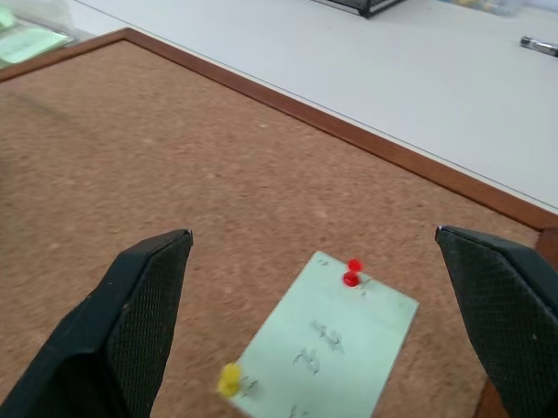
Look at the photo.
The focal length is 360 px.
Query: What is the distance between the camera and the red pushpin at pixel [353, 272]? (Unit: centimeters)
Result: 16.2 cm
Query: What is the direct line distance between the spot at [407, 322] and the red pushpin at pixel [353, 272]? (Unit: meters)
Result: 0.030 m
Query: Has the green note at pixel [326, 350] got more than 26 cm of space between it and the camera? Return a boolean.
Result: False
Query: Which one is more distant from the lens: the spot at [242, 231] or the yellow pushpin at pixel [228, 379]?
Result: The spot at [242, 231]
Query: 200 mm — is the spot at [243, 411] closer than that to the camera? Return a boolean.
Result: True
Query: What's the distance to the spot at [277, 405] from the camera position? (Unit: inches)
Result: 4.9 in
